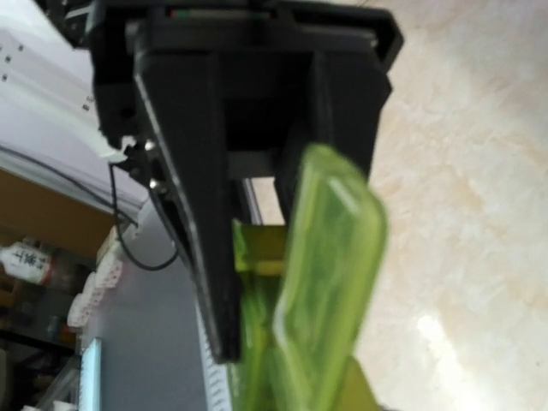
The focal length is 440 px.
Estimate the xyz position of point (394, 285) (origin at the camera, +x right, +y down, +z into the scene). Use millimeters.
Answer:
(89, 57, 303)

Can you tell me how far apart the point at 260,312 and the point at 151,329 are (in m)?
0.543

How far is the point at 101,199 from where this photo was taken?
76.6cm

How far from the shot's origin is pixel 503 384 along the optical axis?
215 mm

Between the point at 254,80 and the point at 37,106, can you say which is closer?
the point at 254,80

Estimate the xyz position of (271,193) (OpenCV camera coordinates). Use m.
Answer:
(0.002, -0.013, 0.483)

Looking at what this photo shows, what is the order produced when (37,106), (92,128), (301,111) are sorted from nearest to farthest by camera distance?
(301,111) → (37,106) → (92,128)

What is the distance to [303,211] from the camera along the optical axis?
0.225 feet

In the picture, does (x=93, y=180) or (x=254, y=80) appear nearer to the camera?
(x=254, y=80)

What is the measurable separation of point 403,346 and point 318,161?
25.0 cm

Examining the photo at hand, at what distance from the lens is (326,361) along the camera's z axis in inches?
2.38

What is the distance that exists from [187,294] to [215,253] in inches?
18.23

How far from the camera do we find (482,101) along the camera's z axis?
0.985 ft

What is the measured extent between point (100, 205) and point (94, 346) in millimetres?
257

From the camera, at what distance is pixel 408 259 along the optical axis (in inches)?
11.91

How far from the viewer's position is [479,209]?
271mm

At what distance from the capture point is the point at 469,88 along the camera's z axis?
0.315m

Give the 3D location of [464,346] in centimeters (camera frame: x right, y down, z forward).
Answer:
(11.7, 8.5, 24.3)

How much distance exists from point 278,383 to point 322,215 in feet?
0.131

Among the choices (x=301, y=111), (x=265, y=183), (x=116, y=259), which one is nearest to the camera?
(x=301, y=111)

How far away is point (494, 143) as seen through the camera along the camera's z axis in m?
0.279

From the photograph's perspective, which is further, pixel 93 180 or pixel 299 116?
pixel 93 180

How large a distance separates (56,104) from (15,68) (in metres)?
0.053
